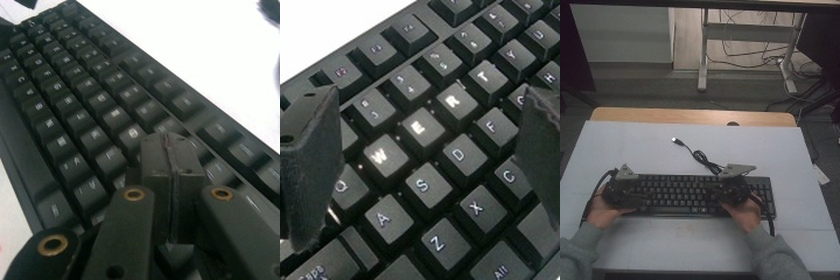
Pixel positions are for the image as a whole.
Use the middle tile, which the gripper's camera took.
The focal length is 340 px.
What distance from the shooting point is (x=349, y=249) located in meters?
0.114

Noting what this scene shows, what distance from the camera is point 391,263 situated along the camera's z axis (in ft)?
0.384

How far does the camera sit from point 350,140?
129mm

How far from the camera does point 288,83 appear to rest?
0.457ft

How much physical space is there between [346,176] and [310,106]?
40 mm

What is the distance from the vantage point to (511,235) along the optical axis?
4.85 inches

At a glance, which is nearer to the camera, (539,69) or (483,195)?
(483,195)

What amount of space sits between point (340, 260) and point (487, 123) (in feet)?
0.248

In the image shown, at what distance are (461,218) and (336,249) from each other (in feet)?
0.148

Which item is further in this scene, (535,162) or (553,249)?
(553,249)

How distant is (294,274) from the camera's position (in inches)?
4.26

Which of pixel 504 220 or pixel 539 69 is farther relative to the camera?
pixel 539 69

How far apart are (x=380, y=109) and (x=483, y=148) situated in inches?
1.73

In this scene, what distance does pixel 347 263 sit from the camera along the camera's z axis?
11.2 centimetres

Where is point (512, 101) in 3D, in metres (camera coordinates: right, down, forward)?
(0.038, -0.016, 0.142)

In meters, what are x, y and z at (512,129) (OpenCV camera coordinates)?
(0.037, -0.004, 0.137)

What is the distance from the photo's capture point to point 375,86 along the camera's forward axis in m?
0.142

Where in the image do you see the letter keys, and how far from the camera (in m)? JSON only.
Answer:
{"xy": [420, 123], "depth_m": 0.134}
